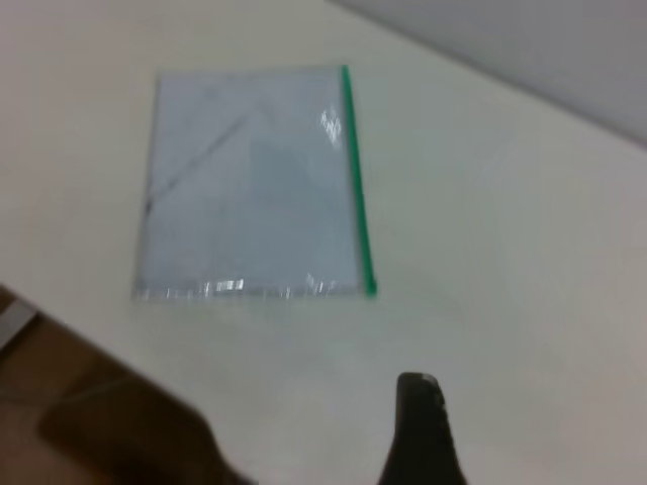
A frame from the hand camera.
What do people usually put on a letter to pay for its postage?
A stamp

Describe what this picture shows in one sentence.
A clear plastic pouch with a green strip along one edge lies flat on a white tabletop, with a dark gripper finger poking in from the bottom.

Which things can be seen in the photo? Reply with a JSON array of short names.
["clear plastic pouch with a green edge", "white table", "black gripper finger", "brown floor"]

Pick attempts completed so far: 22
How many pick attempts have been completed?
22 pick attempts

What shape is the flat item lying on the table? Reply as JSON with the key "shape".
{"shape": "rectangular"}

Measure the straight-line distance from the green zipper seen at x=356, y=182 to the bag seen at x=254, y=182. I need it in inches. Round it.
4 in

